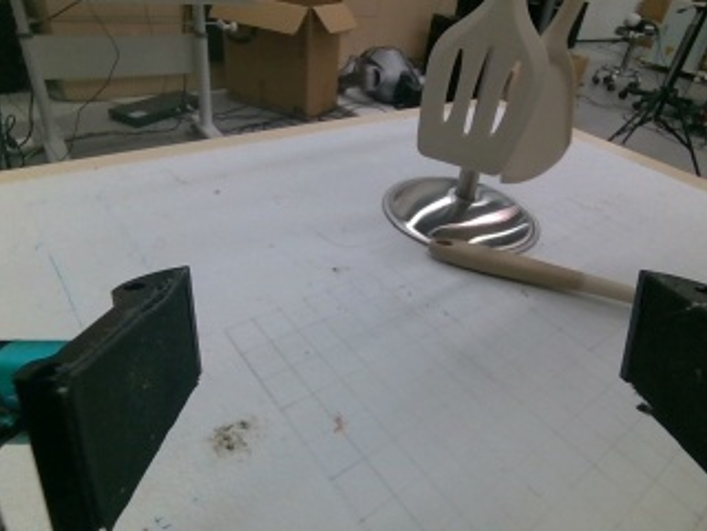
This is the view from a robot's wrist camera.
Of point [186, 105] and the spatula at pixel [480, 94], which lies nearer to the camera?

spatula at pixel [480, 94]

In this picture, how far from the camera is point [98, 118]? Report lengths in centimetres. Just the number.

218.4

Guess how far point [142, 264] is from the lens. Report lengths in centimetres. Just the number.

34.8

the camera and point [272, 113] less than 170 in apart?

yep

